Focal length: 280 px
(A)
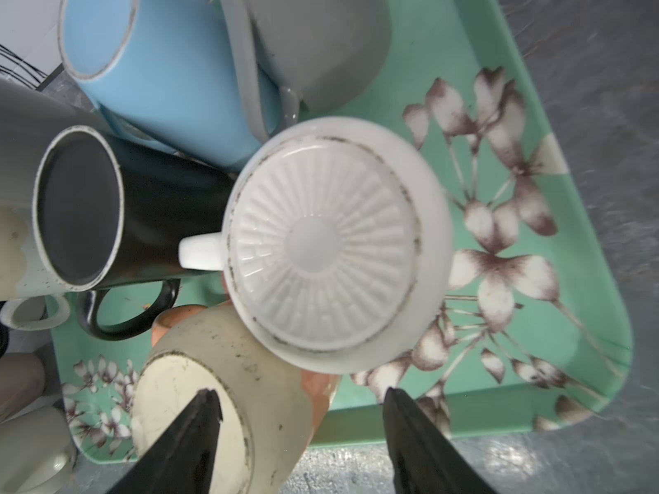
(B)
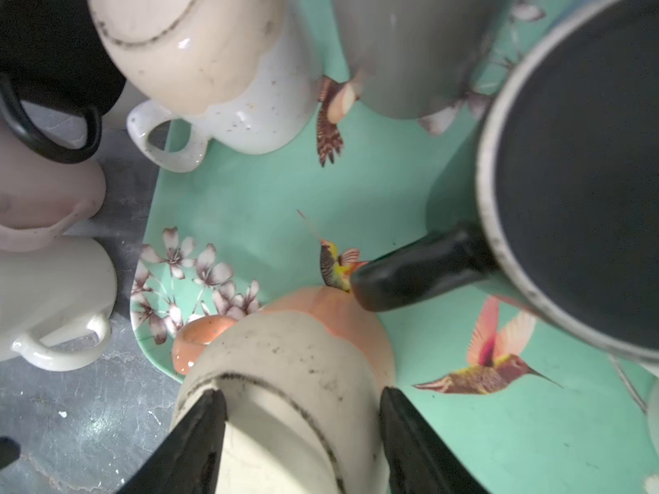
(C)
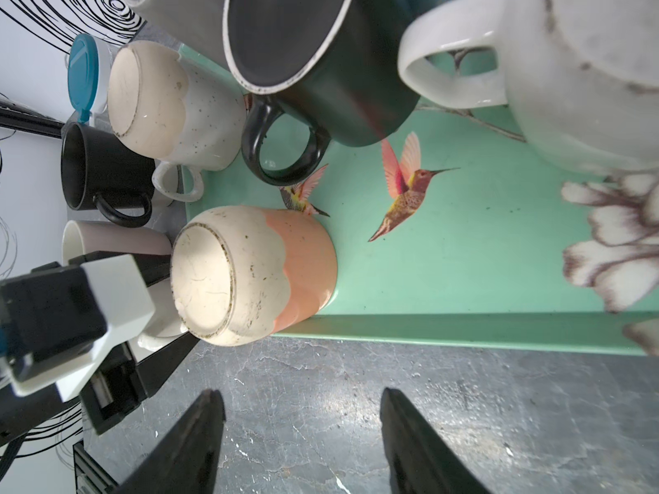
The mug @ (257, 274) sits 15.6 cm from the camera.
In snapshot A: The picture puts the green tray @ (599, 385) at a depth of 14.0 cm.
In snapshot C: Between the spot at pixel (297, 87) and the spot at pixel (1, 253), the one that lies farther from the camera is the spot at pixel (1, 253).
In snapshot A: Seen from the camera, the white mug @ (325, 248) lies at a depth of 9.7 cm.
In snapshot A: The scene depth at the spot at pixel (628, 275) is 14.8 cm.
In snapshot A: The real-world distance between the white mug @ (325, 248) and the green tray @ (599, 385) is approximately 14.4 cm.
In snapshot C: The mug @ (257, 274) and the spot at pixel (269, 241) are 2.2 cm apart.
